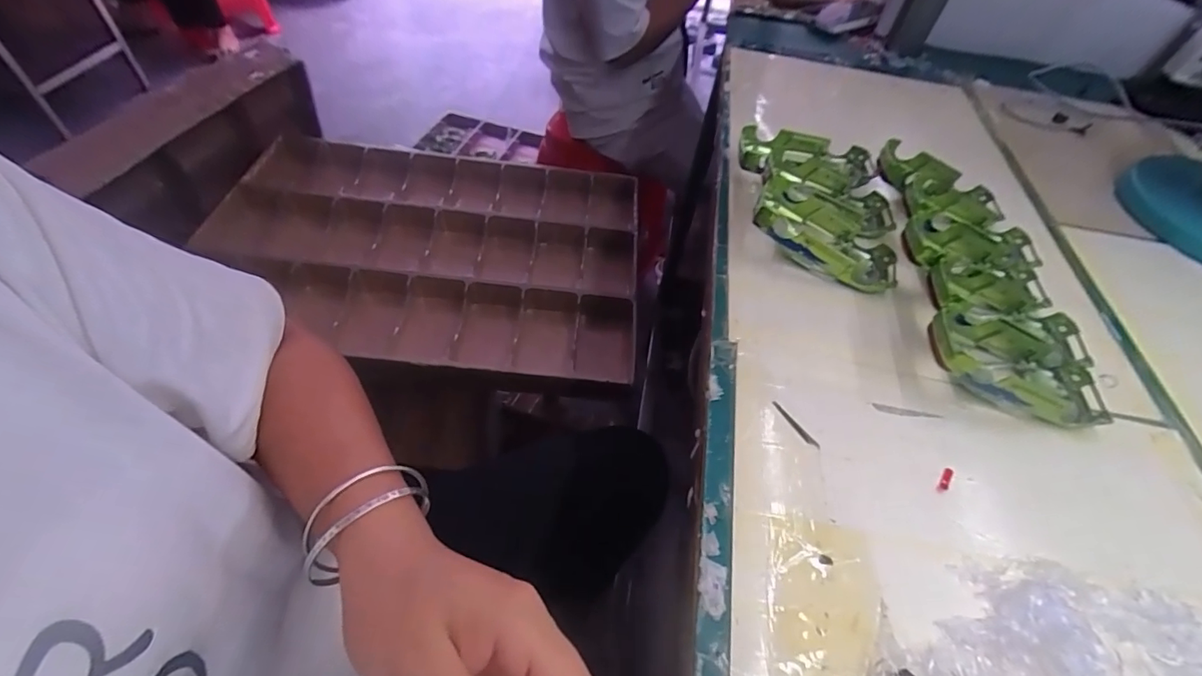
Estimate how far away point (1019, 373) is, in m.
0.340
